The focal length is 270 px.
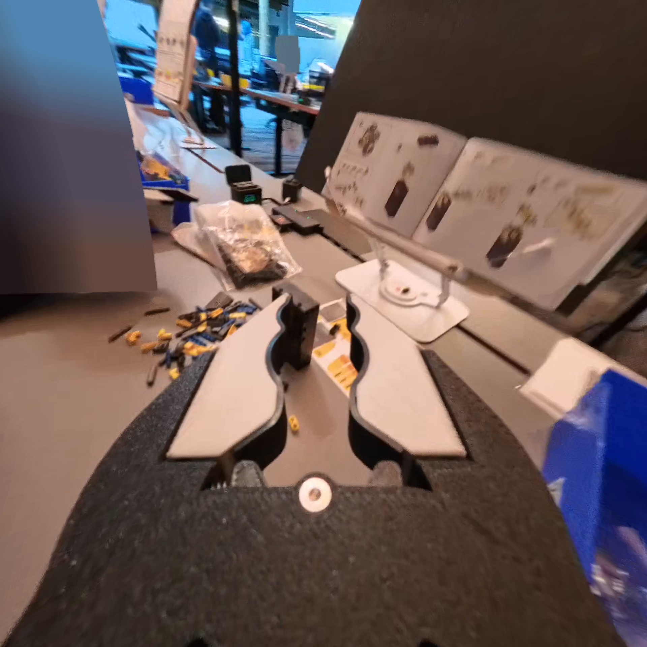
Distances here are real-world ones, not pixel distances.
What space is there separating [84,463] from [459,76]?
571 mm

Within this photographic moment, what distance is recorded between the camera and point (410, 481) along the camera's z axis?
0.065 metres

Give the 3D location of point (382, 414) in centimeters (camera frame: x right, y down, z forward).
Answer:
(1.6, 2.4, 7.3)

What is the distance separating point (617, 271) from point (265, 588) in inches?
155.68

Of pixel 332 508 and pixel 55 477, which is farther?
pixel 55 477

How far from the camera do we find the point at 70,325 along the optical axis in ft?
1.185

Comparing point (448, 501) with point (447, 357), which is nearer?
point (448, 501)

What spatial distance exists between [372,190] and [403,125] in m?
0.084

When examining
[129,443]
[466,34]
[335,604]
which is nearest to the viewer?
[335,604]

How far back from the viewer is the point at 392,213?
37.3 cm

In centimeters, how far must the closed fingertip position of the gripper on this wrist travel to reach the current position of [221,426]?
9.6

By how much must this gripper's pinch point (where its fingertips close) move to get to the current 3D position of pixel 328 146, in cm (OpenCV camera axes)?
(0.8, -28.2, 30.1)

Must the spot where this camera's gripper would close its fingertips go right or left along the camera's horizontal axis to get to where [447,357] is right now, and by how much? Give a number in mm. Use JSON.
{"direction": "right", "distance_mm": 190}

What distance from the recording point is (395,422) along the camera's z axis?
0.071 metres

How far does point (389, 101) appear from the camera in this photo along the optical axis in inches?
14.88

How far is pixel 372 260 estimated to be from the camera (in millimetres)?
606

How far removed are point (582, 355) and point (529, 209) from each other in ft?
1.098

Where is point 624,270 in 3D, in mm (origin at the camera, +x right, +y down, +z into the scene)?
(2994, -528, 2700)

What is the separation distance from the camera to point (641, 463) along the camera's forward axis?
305 mm

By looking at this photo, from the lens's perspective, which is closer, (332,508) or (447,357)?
(332,508)

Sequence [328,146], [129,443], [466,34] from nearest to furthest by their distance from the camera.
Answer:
1. [129,443]
2. [466,34]
3. [328,146]

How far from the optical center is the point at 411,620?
38 mm

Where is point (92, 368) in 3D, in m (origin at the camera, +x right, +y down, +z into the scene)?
(-0.272, 0.053, 0.320)

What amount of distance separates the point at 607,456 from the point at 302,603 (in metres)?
0.464

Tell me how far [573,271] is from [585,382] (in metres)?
0.250

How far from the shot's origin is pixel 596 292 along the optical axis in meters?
2.255

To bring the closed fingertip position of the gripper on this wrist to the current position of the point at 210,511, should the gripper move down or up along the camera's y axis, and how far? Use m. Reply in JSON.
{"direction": "down", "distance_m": 0.049}
